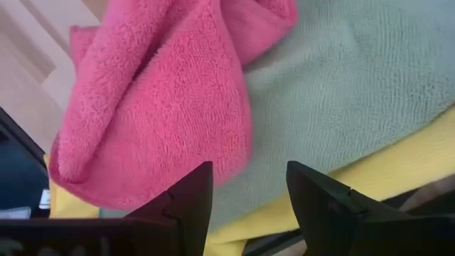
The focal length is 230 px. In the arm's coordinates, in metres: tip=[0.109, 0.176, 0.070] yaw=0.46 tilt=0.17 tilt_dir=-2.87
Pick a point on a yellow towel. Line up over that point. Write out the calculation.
Yellow towel: at (414, 163)
Spot straight below the gripper: (255, 140)
Gap right in the image ≈ 0.090 m
Gap up in the image ≈ -0.007 m
Image right, in the arm's axes = (cos(yaw), sin(yaw)) = (cos(0.46), sin(0.46)) = (0.896, 0.444)
Image up, in the arm's axes = (-sin(yaw), cos(yaw)) = (-0.444, 0.896)
Move = gap right · image right + gap up · image up = 0.090 · (0.896, 0.444) + (-0.007) · (-0.444, 0.896) = (0.084, 0.034) m
Target = tip + move = (0.109, 0.176) + (0.084, 0.034) = (0.193, 0.210) m
Distance to move = √(0.084² + 0.034²) = 0.091 m
Lined up already (within 0.02 m)? 0.091 ≥ 0.02, so no
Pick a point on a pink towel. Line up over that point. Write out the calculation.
Pink towel: at (157, 118)
Spot straight below the gripper: (255, 140)
Gap right in the image ≈ -0.064 m
Gap up in the image ≈ 0.011 m
Image right, in the arm's axes = (cos(yaw), sin(yaw)) = (cos(0.46), sin(0.46)) = (0.896, 0.444)
Image up, in the arm's axes = (-sin(yaw), cos(yaw)) = (-0.444, 0.896)
Move = gap right · image right + gap up · image up = -0.064 · (0.896, 0.444) + 0.011 · (-0.444, 0.896) = (-0.062, -0.019) m
Target = tip + move = (0.109, 0.176) + (-0.062, -0.019) = (0.047, 0.157) m
Distance to move = √((-0.062)² + (-0.019)²) = 0.065 m
Lined up already (within 0.02 m)? 0.065 ≥ 0.02, so no
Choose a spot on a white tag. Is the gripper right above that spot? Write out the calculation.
White tag: at (45, 202)
Spot straight below the gripper: (255, 140)
Gap right in the image ≈ -0.211 m
Gap up in the image ≈ -0.092 m
Image right, in the arm's axes = (cos(yaw), sin(yaw)) = (cos(0.46), sin(0.46)) = (0.896, 0.444)
Image up, in the arm's axes = (-sin(yaw), cos(yaw)) = (-0.444, 0.896)
Move = gap right · image right + gap up · image up = -0.211 · (0.896, 0.444) + (-0.092) · (-0.444, 0.896) = (-0.148, -0.176) m
Target = tip + move = (0.109, 0.176) + (-0.148, -0.176) = (-0.039, 0.000) m
Distance to move = √((-0.148)² + (-0.176)²) = 0.230 m
Lined up (within 0.02 m)? 0.230 ≥ 0.02, so no
